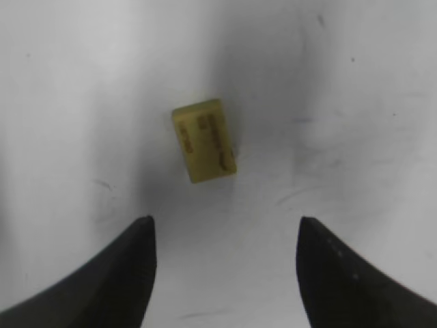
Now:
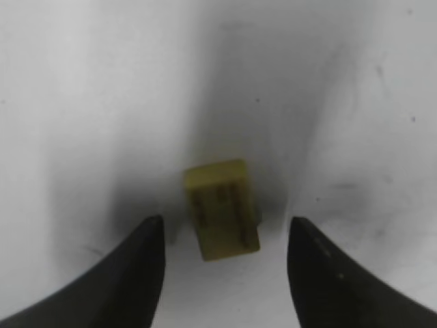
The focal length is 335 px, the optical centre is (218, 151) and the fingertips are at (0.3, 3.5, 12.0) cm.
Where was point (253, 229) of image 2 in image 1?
[229, 154]
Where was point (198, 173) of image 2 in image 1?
[183, 109]
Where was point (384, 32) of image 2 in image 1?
out of view
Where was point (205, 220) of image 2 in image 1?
[190, 146]
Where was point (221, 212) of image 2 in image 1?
[202, 137]
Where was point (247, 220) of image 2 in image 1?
[223, 145]
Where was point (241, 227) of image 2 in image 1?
[219, 152]
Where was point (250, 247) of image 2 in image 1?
[228, 170]
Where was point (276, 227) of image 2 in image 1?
[249, 153]
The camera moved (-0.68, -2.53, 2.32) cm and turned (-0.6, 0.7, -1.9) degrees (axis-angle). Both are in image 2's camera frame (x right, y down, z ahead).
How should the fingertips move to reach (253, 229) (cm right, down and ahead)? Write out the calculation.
In image 1: (229, 154)
Lens distortion: small
Corrected for the turn = (229, 154) rotated by (0.6, -0.7, 1.9) degrees = (225, 151)
Disparity in y = 151 − 229 = -78 px
Pixels from centre = 151 − 151 = 0 px
Depth = (focal length × move down − pixels from centre × move ahead) ÷ disparity = (335 × (-2.53) − 0 × 2.32) ÷ (-78) = (-847.55 − 0) ÷ (-78) = -847.55 ÷ (-78) = 10.9 cm
Right of the camera = (x − centre x) × depth ÷ focal length = (253 − 218) × 10.9 ÷ 335 = 1.1 cm
Down from the camera = (y − centre y) × depth ÷ focal length = (229 − 151) × 10.9 ÷ 335 = 2.5 cm
Offset = (right, down, depth) − fingertips = (1.1, 2.5, 10.9) − (0.3, 3.5, 12.0) = (0.8, -1.0, -1.1) cm
Between the fingers? maybe
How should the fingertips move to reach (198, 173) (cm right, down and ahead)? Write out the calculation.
In image 1: (183, 109)
Lens distortion: small
Corrected for the turn = (183, 109) rotated by (0.6, -0.7, 1.9) degrees = (180, 104)
Disparity in y = 104 − 173 = -69 px
Pixels from centre = 104 − 151 = -47 px
Depth = (focal length × move down − pixels from centre × move ahead) ÷ disparity = (335 × (-2.53) − (-47) × 2.32) ÷ (-69) = (-847.55 − (-109.04)) ÷ (-69) = -738.51 ÷ (-69) = 10.7 cm
Right of the camera = (x − centre x) × depth ÷ focal length = (198 − 218) × 10.7 ÷ 335 = -0.6 cm
Down from the camera = (y − centre y) × depth ÷ focal length = (173 − 151) × 10.7 ÷ 335 = 0.7 cm
Offset = (right, down, depth) − fingertips = (-0.6, 0.7, 10.7) − (0.3, 3.5, 12.0) = (-0.9, -2.8, -1.3) cm
Between the fingers? no
